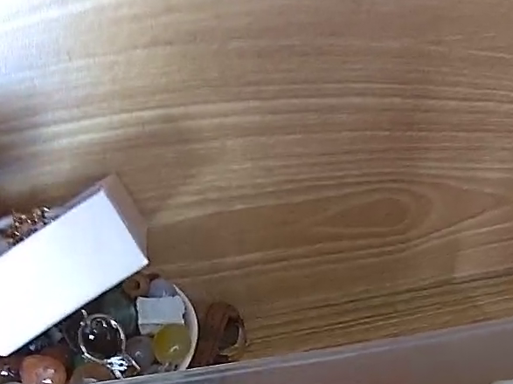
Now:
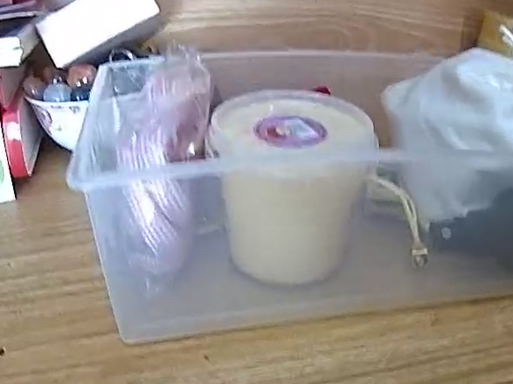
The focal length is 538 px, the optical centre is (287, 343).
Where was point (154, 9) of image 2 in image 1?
[138, 254]
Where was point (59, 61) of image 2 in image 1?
[4, 348]
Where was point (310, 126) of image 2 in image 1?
out of view
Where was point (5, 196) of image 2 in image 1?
out of view
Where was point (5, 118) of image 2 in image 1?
out of view
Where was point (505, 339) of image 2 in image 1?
out of view
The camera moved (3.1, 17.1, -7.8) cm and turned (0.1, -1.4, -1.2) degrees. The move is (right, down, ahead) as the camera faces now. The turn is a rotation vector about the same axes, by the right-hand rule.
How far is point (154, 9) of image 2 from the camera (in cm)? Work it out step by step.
Same point in image 1: (138, 254)
Lens distortion: too large to triangulate
Depth by eye ≈ 27.2 cm
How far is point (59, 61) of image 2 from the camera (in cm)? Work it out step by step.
Same point in image 1: (4, 348)
Lens distortion: too large to triangulate
Depth by eye ≈ 27.2 cm
